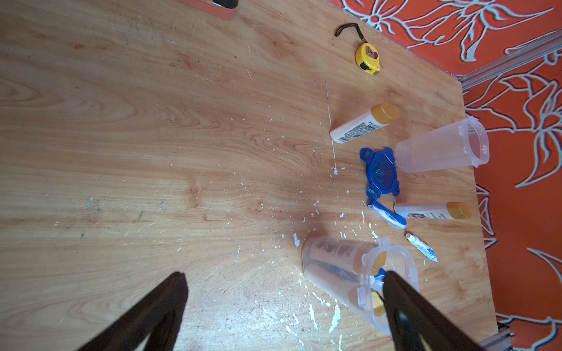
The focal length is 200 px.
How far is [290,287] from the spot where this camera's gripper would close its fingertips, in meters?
0.233

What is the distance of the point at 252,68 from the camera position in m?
0.328

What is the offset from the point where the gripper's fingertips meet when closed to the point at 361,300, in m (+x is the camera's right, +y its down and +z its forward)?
(0.076, 0.070, 0.099)

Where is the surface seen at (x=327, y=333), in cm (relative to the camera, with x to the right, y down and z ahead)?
(6.9, 24.2, 31.2)

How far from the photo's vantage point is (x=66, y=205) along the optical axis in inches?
8.13

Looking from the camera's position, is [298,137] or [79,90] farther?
[298,137]

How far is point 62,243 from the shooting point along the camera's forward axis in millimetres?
201

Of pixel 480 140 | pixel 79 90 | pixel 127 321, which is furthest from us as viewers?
pixel 480 140

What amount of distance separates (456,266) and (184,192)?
2.099 feet

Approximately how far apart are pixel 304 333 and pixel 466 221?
1.789 feet

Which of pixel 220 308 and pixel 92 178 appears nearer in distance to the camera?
pixel 92 178

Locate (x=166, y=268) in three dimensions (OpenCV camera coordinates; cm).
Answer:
(-14.1, 11.0, 23.5)

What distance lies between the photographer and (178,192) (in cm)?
25.4

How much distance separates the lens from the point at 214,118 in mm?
288

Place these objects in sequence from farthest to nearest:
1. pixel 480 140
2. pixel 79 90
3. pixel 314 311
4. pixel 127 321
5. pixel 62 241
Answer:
pixel 480 140
pixel 314 311
pixel 79 90
pixel 62 241
pixel 127 321

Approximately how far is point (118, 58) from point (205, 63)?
0.104 m

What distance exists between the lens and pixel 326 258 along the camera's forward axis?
259 mm

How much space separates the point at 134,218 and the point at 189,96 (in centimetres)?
16.3

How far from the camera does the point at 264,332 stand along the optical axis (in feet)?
0.890

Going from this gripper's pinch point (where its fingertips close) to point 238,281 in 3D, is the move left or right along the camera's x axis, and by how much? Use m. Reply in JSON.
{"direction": "left", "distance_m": 0.063}

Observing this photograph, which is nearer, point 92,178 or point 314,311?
point 92,178

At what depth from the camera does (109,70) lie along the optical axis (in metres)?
0.242

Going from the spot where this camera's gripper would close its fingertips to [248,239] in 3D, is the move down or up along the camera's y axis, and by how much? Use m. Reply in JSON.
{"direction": "down", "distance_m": 0.043}

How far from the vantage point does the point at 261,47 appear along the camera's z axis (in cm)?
34.4

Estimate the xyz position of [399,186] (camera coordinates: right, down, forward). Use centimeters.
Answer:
(26.3, 3.5, 44.8)

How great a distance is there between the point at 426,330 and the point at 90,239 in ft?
0.964

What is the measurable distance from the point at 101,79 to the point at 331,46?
398mm
